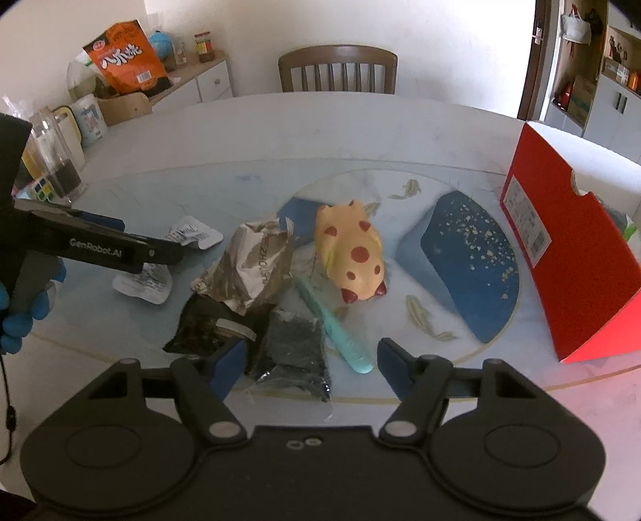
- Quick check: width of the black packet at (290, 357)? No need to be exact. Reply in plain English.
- 4 cm or so.
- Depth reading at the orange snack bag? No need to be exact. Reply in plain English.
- Its depth is about 49 cm.
